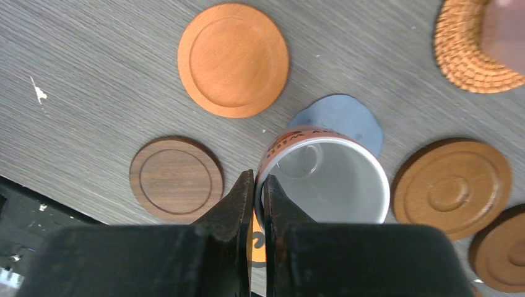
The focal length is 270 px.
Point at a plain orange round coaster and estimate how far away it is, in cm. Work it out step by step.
Pixel: (233, 60)
Endpoints: (177, 60), (289, 60)
Span in pixels = 289 - 177 = 112 px
Actual span ≈ 9.0 cm
Distance = focal length · actual span / span in pixels = 270 · 9.0 / 112 = 21.7 cm
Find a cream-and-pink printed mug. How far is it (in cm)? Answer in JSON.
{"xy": [325, 179], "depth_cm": 18.6}
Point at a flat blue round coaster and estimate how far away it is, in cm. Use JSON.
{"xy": [340, 118], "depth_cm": 23.7}
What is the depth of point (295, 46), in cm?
21.7
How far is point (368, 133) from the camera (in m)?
0.242
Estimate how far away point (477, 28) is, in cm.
20.7
